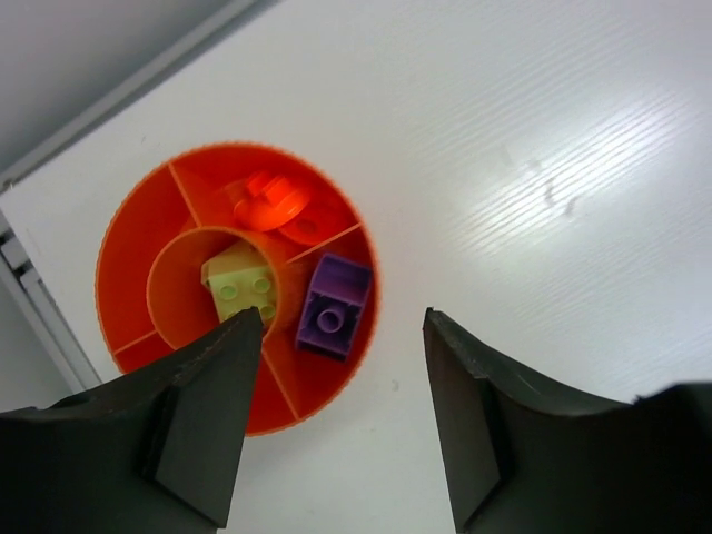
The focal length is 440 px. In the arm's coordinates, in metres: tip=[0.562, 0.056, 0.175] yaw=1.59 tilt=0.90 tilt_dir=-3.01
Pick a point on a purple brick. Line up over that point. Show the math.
Purple brick: pixel (339, 288)
Where the gripper would land: (366, 307)
Gap right in the picture ≈ -0.015 m
Gap up in the picture ≈ 0.009 m
Picture right, in the arm's axes = (cos(yaw), sin(yaw)) = (cos(1.59), sin(1.59)) = (-0.019, 1.000)
Picture up, in the arm's axes = (-sin(yaw), cos(yaw)) = (-1.000, -0.019)
Move = gap right × picture right + gap up × picture up = -0.015 × (-0.019, 1.000) + 0.009 × (-1.000, -0.019) = (-0.009, -0.015) m
Target = tip + move = (0.562, 0.056) + (-0.009, -0.015) = (0.553, 0.041) m
Distance to move = √((-0.009)² + (-0.015)²) = 0.017 m
Lined up before moving (within 0.02 m)? 0.017 < 0.02, so yes
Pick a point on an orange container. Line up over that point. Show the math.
Orange container: pixel (176, 221)
Where the gripper would land: (366, 307)
Gap right in the picture ≈ -0.120 m
Gap up in the picture ≈ 0.050 m
Picture right, in the arm's axes = (cos(yaw), sin(yaw)) = (cos(1.59), sin(1.59)) = (-0.019, 1.000)
Picture up, in the arm's axes = (-sin(yaw), cos(yaw)) = (-1.000, -0.019)
Move = gap right × picture right + gap up × picture up = -0.120 × (-0.019, 1.000) + 0.050 × (-1.000, -0.019) = (-0.048, -0.121) m
Target = tip + move = (0.562, 0.056) + (-0.048, -0.121) = (0.514, -0.065) m
Distance to move = √((-0.048)² + (-0.121)²) = 0.130 m
Lined up before moving (within 0.02 m)? 0.130 ≥ 0.02, so no
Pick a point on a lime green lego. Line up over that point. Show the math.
Lime green lego: pixel (238, 278)
Where the gripper would land: (366, 307)
Gap right in the picture ≈ -0.060 m
Gap up in the picture ≈ 0.015 m
Picture right, in the arm's axes = (cos(yaw), sin(yaw)) = (cos(1.59), sin(1.59)) = (-0.019, 1.000)
Picture up, in the arm's axes = (-sin(yaw), cos(yaw)) = (-1.000, -0.019)
Move = gap right × picture right + gap up × picture up = -0.060 × (-0.019, 1.000) + 0.015 × (-1.000, -0.019) = (-0.014, -0.060) m
Target = tip + move = (0.562, 0.056) + (-0.014, -0.060) = (0.548, -0.004) m
Distance to move = √((-0.014)² + (-0.060)²) = 0.062 m
Lined up before moving (within 0.02 m)? 0.062 ≥ 0.02, so no
